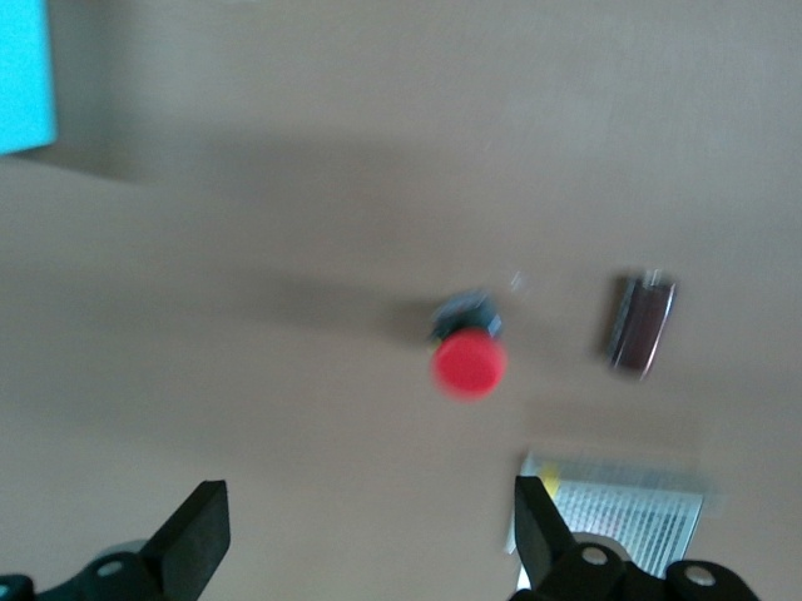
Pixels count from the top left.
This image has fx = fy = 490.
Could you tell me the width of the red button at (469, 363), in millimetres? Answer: 40 mm
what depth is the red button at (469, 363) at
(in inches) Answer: 10.5 in
